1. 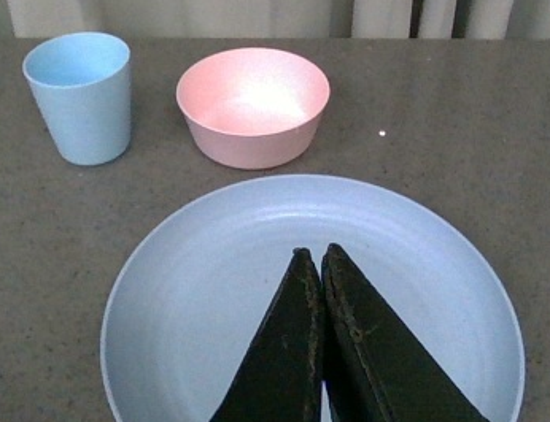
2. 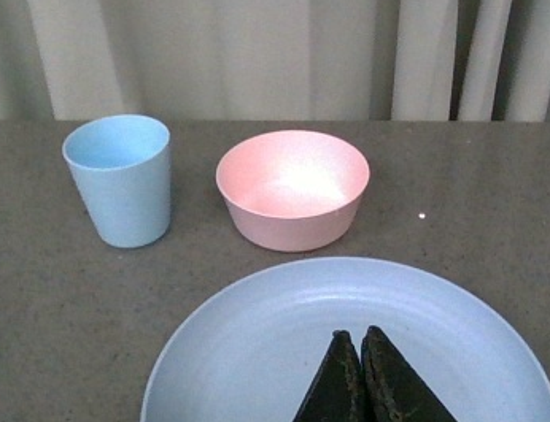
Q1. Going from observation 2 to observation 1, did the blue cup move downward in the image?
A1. no

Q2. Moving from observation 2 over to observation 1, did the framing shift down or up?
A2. down

